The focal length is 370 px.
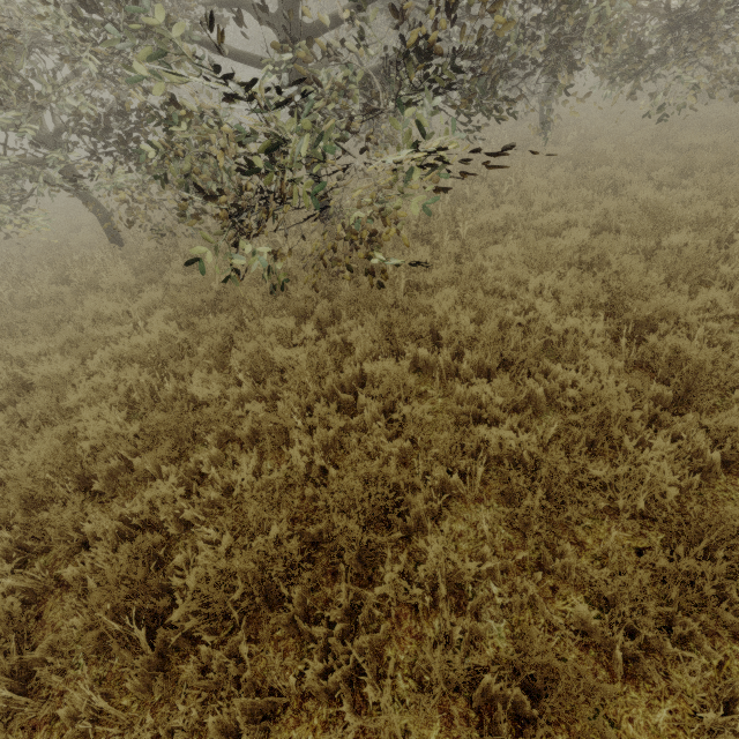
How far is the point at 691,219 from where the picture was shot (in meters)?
6.28

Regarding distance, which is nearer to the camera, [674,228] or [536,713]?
[536,713]

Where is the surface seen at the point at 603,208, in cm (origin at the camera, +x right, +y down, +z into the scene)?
(467, -322, 738)

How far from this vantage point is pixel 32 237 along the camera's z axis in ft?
42.4

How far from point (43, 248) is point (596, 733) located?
1536 centimetres

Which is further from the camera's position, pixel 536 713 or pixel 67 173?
pixel 67 173

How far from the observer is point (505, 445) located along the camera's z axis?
138 inches

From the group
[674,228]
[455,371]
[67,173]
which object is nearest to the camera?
[455,371]

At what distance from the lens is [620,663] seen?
88.3 inches

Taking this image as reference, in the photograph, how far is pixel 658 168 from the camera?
9406mm

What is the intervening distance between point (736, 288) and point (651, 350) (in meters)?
1.61

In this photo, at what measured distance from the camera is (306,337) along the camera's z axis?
225 inches

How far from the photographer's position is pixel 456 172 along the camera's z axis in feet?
35.5

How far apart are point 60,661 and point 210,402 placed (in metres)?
2.72

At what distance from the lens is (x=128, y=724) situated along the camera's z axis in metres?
2.47

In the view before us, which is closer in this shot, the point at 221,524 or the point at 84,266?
the point at 221,524

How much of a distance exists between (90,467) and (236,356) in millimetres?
2007

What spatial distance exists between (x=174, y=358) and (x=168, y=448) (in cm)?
253

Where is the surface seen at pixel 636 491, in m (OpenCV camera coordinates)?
(2.12, 0.96, 2.93)

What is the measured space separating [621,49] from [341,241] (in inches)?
333

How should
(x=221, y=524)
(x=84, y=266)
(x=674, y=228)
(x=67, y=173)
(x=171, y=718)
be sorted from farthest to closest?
1. (x=84, y=266)
2. (x=67, y=173)
3. (x=674, y=228)
4. (x=221, y=524)
5. (x=171, y=718)

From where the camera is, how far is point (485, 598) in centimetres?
280

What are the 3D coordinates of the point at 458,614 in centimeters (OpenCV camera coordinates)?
(67, 182, 275)
